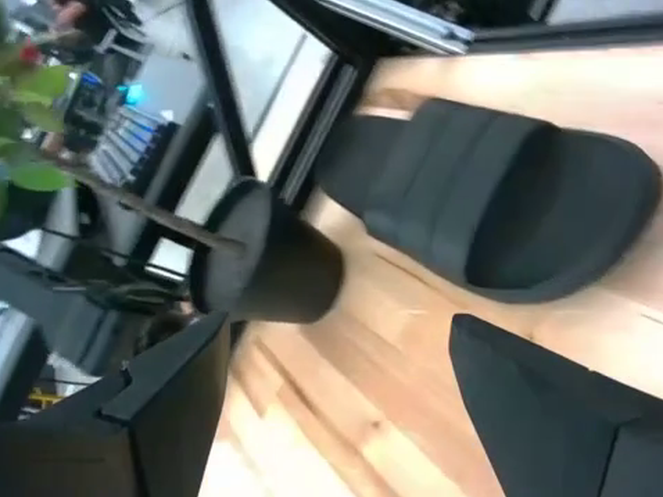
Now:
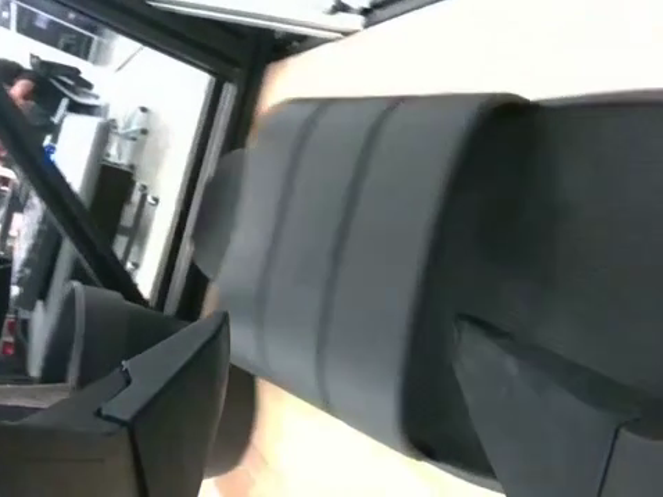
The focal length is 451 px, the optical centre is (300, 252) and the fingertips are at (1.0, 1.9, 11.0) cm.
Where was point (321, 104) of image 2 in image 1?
[454, 104]
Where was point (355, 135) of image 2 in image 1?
[470, 129]
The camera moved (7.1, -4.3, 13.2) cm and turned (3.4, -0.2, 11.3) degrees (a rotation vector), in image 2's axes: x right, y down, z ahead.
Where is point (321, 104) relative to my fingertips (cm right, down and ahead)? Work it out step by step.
In image 1: (454, 104)
Lens distortion: small
With the camera's turn undone = (454, 104) rotated by (-3.4, 0.2, -11.3) degrees = (424, 106)
Disparity in x = 424 - 321 = 103 px
Pixels from centre = 424 - 300 = 124 px
Depth = (focal length * move right - pixels from centre * move ahead) / disparity = (451 * 7.1 - 124 * 13.2) / 103 = (3202.1 - 1636.8) / 103 = 1565.3 / 103 = 15.2 cm
Right of the camera = (x - centre x) * depth / focal length = (321 - 300) * 15.2 / 451 = 0.7 cm
Down from the camera = (y - centre y) * depth / focal length = (104 - 252) * 15.2 / 451 = -5.0 cm
From the fingertips = (right, down, depth) - fingertips = (0.7, -5.0, 15.2) - (1.0, 1.9, 11.0) = (-0.3, -6.9, 4.2) cm
Between the fingers? no
